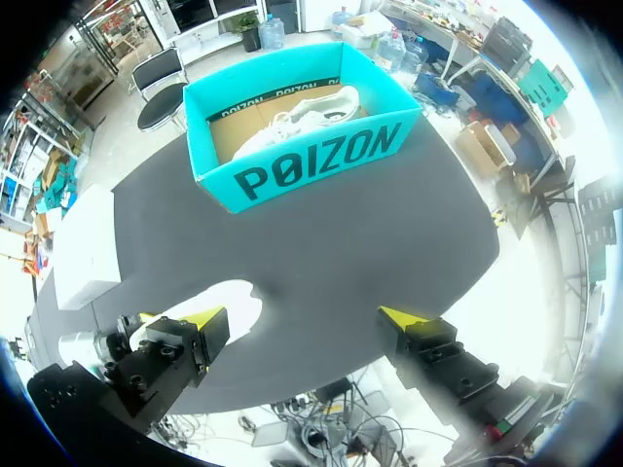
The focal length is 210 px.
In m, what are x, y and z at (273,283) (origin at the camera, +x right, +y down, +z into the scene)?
(-0.061, 0.089, 0.377)

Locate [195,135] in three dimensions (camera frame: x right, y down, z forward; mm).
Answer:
(-198, -180, 299)

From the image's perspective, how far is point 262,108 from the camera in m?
0.46

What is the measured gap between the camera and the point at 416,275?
373 millimetres

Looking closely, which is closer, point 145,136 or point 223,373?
point 223,373

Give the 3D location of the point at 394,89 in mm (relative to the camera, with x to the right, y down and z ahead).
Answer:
(183, -299, 313)

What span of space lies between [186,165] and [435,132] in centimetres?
68.2

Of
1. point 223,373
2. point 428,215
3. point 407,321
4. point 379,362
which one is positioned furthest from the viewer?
point 379,362

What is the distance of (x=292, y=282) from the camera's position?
37.6 centimetres

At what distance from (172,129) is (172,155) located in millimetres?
1521

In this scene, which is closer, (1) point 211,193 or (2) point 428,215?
(1) point 211,193

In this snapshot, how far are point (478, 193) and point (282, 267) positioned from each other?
0.55m

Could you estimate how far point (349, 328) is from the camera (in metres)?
0.36

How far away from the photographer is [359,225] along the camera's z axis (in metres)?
0.40

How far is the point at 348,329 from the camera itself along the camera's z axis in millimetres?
356

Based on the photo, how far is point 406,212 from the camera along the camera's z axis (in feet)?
1.31

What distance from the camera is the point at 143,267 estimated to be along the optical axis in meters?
0.39

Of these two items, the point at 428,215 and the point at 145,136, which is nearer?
the point at 428,215

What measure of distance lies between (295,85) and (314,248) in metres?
0.43

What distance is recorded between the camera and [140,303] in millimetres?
367

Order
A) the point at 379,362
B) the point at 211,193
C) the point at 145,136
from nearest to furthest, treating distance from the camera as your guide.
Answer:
the point at 211,193, the point at 379,362, the point at 145,136

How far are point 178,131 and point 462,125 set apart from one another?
2695 mm

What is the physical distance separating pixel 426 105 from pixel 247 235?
6.297 feet
